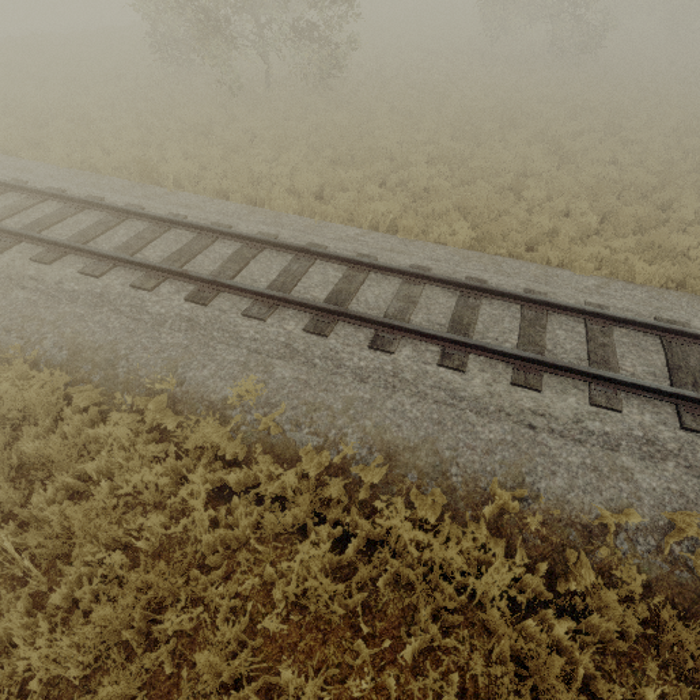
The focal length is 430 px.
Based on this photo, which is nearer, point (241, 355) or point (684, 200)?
point (241, 355)

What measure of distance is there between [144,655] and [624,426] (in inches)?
237

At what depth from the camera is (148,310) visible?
7403 millimetres

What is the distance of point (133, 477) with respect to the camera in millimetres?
5291

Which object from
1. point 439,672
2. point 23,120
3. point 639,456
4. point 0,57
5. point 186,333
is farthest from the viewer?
point 0,57

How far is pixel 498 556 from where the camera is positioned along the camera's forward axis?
477cm

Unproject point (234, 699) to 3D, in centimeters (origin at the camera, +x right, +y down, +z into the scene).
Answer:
(-102, 313, 403)

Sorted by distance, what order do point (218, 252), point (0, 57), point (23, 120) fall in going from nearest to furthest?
1. point (218, 252)
2. point (23, 120)
3. point (0, 57)

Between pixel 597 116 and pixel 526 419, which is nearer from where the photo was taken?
pixel 526 419

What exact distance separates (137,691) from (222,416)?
2972mm

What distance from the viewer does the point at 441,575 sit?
493 centimetres

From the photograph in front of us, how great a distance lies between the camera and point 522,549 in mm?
4920

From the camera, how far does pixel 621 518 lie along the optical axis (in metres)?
4.72

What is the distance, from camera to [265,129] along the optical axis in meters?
15.0

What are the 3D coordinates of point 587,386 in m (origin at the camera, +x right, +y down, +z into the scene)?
(3.45, 0.53, 6.03)

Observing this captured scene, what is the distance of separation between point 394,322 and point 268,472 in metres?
2.84

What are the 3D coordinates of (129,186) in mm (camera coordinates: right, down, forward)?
(-5368, -4022, 11132)

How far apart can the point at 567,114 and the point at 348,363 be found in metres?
17.8

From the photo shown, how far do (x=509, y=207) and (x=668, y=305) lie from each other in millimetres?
4756

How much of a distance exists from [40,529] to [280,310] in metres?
4.16

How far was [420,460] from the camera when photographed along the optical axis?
5.47m

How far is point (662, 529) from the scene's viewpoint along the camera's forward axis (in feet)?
15.6

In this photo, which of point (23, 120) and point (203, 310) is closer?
point (203, 310)
